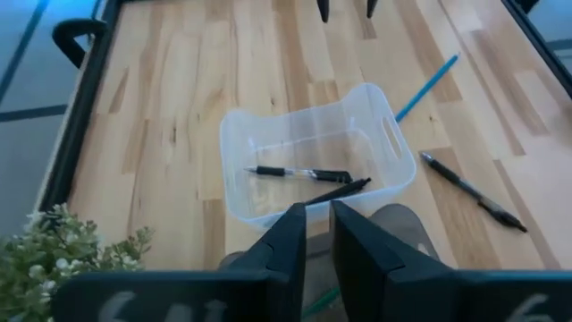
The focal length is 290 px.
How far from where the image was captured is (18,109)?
5.228ft

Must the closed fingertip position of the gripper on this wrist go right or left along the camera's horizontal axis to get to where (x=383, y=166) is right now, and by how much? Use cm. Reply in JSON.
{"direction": "right", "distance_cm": 11.6}

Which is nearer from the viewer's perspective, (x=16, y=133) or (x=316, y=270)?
(x=316, y=270)

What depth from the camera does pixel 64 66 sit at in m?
1.73

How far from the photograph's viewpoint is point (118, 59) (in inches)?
20.80

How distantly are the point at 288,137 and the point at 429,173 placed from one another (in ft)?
0.64

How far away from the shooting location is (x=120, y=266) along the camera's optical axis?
0.22 meters

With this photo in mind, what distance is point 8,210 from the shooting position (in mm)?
1340

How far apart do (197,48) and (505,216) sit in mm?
535

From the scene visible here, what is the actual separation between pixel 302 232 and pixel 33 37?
2.61 meters

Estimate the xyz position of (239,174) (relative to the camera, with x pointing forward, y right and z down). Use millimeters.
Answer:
(397, -67, 15)

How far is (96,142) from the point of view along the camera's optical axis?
0.44m

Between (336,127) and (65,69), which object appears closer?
(336,127)

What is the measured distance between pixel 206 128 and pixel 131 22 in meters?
0.33

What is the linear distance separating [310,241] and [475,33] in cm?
44.8

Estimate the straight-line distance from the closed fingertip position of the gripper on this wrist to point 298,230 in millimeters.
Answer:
31

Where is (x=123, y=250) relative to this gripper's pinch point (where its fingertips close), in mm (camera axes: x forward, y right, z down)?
(128, -147, 53)

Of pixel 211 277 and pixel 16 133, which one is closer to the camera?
pixel 211 277

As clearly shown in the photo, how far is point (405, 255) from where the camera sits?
0.07m

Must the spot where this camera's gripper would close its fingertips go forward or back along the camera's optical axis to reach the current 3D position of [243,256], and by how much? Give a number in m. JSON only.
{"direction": "back", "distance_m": 0.044}

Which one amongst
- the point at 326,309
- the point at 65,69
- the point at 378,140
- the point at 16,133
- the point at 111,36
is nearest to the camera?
the point at 326,309

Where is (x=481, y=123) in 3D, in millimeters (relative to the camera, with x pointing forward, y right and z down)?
(402, 270, -56)

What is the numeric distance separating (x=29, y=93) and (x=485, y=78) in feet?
7.15

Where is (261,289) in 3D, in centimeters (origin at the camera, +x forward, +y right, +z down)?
(3.5, -0.3, 1.5)

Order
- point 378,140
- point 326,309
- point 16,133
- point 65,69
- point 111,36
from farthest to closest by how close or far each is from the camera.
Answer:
point 65,69, point 16,133, point 111,36, point 378,140, point 326,309

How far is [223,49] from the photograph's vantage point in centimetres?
51.8

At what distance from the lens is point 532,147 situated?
0.38 meters
